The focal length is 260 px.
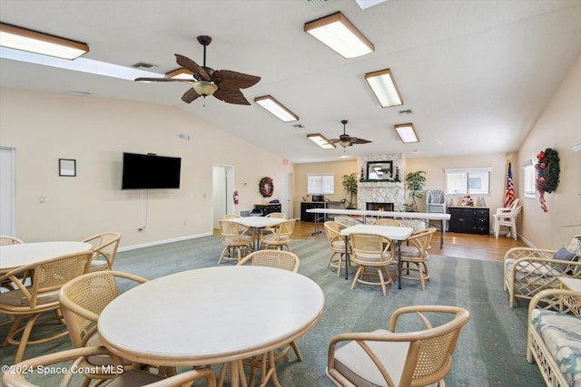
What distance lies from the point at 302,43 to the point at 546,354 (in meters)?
3.77

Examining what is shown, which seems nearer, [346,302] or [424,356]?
[424,356]

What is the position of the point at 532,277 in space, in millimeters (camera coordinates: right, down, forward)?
(2627, 917, 2834)

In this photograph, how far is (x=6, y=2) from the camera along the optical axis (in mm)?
2420

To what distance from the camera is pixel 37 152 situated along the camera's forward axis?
452 centimetres

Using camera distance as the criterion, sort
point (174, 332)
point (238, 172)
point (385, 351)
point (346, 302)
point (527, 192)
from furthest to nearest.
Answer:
point (238, 172)
point (527, 192)
point (346, 302)
point (385, 351)
point (174, 332)

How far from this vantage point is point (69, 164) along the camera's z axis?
488 centimetres

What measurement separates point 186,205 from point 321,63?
4.93 m

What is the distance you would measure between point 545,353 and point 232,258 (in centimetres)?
415

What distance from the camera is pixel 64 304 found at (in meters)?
1.31

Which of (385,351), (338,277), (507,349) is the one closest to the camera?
(385,351)

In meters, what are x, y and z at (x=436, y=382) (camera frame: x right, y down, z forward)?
(0.66, 0.86, 1.19)

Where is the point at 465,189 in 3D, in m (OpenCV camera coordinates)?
(5.69, -0.12, 8.49)

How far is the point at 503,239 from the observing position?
22.8ft

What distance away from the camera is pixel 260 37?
327cm

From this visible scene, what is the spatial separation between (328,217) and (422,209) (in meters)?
3.37

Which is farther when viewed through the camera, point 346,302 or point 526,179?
point 526,179

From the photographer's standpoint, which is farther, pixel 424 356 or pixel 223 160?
pixel 223 160

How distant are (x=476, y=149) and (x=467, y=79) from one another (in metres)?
4.35

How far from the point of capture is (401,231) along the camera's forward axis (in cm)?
383

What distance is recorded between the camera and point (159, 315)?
3.96 ft

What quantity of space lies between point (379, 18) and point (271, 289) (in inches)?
121

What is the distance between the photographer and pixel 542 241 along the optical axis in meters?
4.93
